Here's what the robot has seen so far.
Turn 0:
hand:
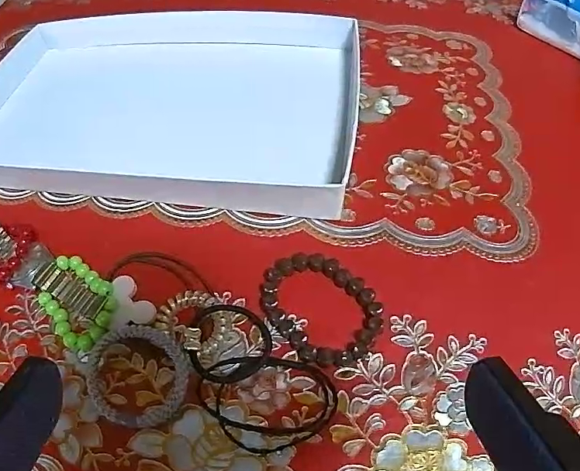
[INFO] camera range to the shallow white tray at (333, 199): 28.7cm
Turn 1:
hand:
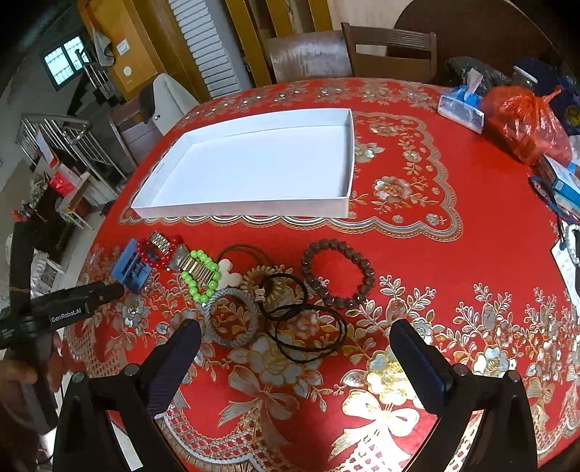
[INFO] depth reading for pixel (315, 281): 20.5cm
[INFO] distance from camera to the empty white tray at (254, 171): 30.1cm
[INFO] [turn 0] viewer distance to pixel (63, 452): 21.5cm
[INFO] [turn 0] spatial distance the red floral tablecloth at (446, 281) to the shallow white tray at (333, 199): 8.5cm
